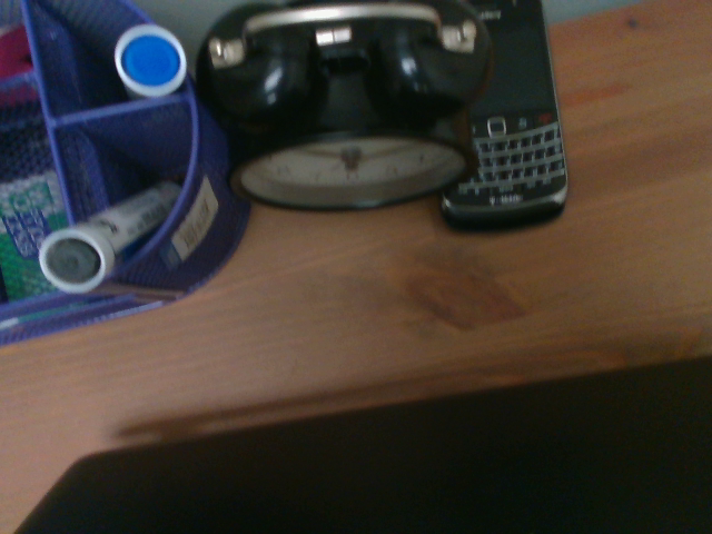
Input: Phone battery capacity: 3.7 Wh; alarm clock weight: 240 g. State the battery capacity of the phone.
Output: 3.7 Wh
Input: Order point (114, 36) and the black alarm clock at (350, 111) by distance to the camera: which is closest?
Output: the black alarm clock at (350, 111)
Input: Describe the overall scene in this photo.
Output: A wooden surface holds a blue-purple mesh desk organizer with markers in it, a black alarm clock and a black phone with a keyboard. A large dark object fills the bottom of the view. The image is somewhat dim and blurry.
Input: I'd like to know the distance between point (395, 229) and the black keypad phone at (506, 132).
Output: 65 millimetres
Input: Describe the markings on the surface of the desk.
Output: The brown wood shows visible grain and a few darker knots.
